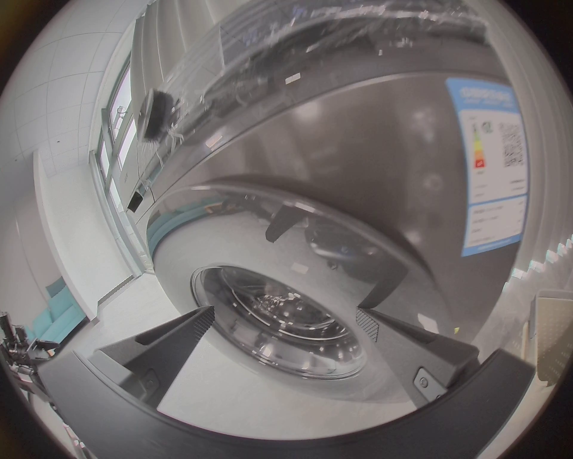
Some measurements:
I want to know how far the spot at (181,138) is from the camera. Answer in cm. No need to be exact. I'd estimate 10cm.
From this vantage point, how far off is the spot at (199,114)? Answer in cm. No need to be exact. Somewhere near 9cm.
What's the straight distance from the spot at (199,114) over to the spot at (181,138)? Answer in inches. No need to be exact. Looks like 1in.
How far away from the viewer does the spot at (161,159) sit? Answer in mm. I'd estimate 113mm.
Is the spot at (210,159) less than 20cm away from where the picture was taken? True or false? True.
